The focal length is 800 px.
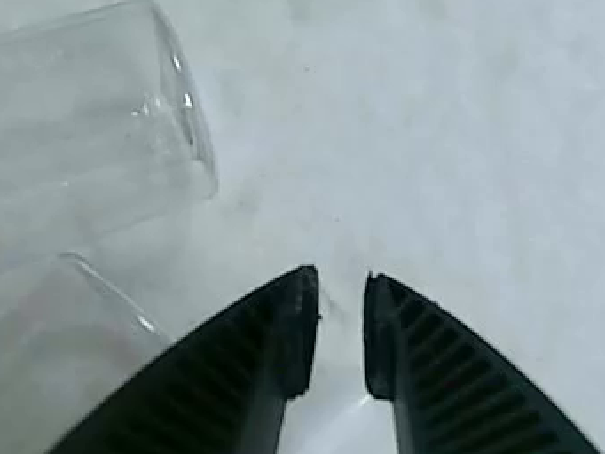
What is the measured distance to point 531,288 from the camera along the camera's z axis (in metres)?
0.190

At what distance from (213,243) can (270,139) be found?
0.100 ft

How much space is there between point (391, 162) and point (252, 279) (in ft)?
0.151

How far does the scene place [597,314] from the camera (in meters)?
0.190

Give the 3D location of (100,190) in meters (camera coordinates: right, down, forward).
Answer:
(-0.046, -0.008, 0.188)

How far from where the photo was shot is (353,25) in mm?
213

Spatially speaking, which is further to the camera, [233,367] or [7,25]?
[7,25]

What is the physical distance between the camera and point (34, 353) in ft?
0.571

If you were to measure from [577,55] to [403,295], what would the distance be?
118 millimetres

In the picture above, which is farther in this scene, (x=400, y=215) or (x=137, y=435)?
(x=400, y=215)

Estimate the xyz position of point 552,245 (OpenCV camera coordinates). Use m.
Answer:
(0.062, 0.005, 0.194)

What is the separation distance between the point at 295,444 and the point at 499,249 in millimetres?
67

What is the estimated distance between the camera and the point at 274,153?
19.7 cm

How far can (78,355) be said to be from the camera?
175 mm

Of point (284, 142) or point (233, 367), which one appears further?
point (284, 142)

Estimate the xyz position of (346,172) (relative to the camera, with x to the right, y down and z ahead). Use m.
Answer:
(0.011, -0.013, 0.196)

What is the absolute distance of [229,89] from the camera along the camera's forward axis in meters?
0.202

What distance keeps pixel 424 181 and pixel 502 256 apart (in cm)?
2.7

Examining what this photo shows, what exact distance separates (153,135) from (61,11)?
0.135ft

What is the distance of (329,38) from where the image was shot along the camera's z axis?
0.210 metres

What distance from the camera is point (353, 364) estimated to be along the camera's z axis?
0.590ft
